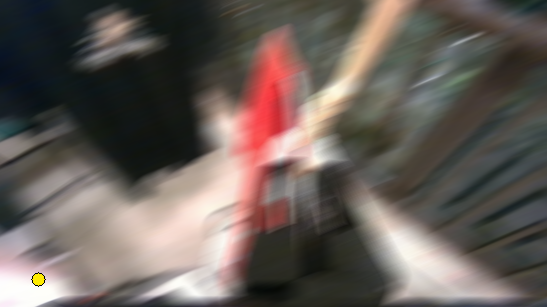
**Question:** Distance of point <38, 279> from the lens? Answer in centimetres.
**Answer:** roughly 36.3 cm

